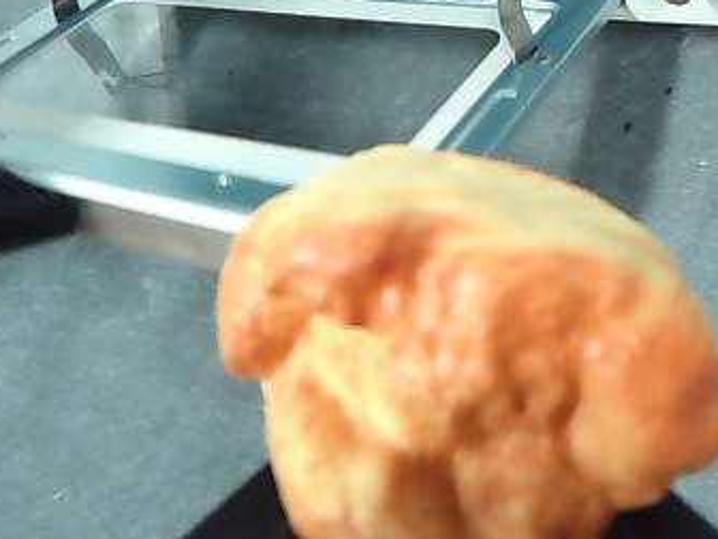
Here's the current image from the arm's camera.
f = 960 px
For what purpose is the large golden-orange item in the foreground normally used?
It looks like a piece of bread, which is normally eaten as food.
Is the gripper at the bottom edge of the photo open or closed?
The gripper appears to be at least partly open, as its dark fingers are visible on either side of the item in the foreground.
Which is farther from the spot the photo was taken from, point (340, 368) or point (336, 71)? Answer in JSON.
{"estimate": "point (336, 71)"}
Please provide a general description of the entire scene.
A lumpy, golden-orange piece of bread fills much of the foreground, with dark gripper parts visible at the bottom edge on either side of it. Behind it, a silvery metal frame with a rectangular opening rests on a grey surface. The image is somewhat blurred.
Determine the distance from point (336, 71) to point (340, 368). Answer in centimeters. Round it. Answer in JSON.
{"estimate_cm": 39}
